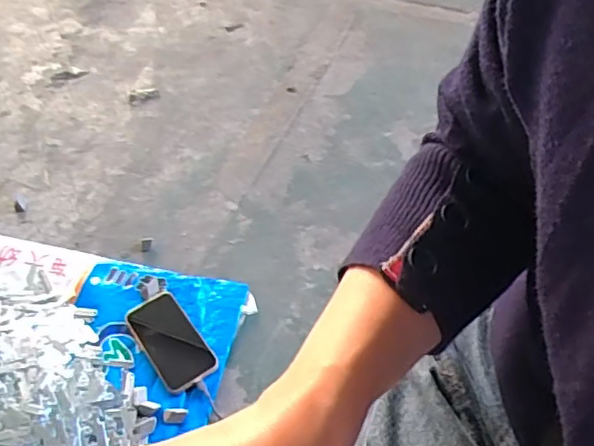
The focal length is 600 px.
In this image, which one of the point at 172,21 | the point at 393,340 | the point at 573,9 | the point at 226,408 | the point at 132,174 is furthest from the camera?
the point at 172,21

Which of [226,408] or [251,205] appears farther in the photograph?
[251,205]

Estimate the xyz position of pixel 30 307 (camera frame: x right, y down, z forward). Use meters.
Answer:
(-0.381, 0.120, 0.854)

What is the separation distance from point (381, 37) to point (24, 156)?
0.77 m

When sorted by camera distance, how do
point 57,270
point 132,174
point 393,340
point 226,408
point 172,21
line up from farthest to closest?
point 172,21, point 132,174, point 57,270, point 226,408, point 393,340

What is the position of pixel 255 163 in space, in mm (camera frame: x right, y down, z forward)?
(-74, -105, 1050)

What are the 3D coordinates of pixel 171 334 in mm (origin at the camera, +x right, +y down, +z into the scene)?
(-171, 151, 812)

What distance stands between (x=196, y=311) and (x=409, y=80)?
0.66 metres

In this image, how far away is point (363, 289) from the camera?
0.865ft

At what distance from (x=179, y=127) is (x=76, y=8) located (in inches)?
20.98

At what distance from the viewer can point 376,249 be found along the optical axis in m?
0.28

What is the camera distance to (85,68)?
1.23m

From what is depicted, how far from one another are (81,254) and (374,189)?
0.48 metres

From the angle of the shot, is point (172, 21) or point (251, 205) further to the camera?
point (172, 21)

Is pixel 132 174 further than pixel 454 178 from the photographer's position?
Yes

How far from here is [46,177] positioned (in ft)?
3.42

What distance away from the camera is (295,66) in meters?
1.20

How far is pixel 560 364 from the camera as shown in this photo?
207 millimetres

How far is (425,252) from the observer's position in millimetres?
265

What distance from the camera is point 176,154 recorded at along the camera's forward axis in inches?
41.50

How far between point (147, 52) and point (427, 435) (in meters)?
1.10

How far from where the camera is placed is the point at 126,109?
1.15 meters

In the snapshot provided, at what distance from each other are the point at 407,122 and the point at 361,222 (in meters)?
0.26
